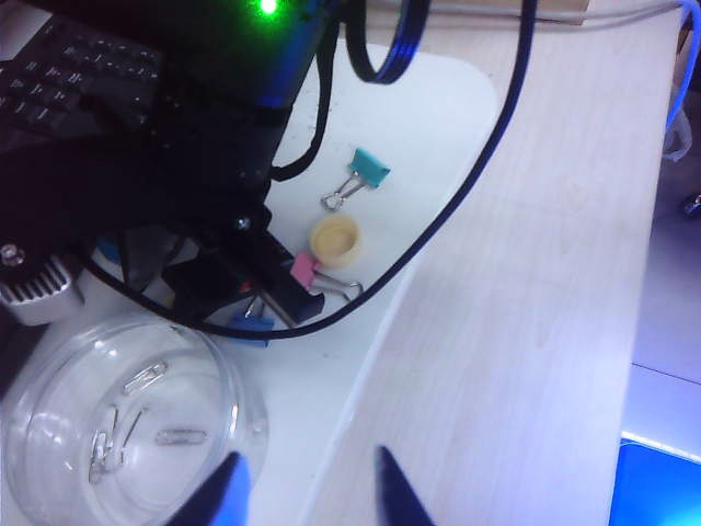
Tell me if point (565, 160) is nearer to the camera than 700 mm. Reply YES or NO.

YES

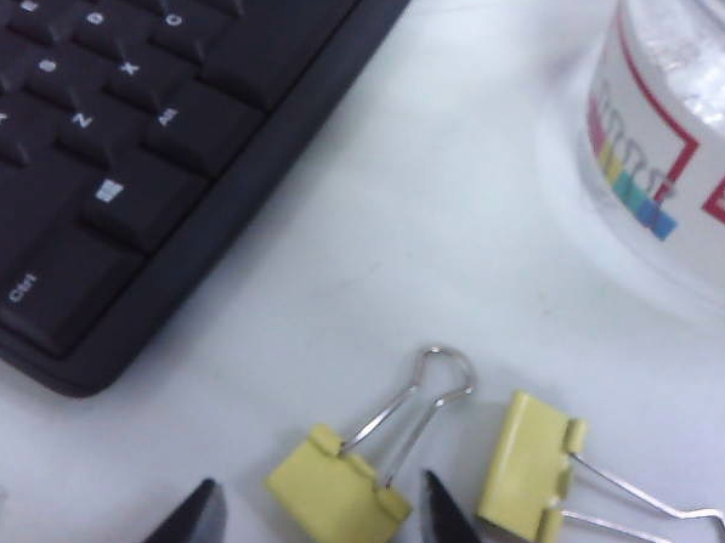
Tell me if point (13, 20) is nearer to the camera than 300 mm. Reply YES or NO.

YES

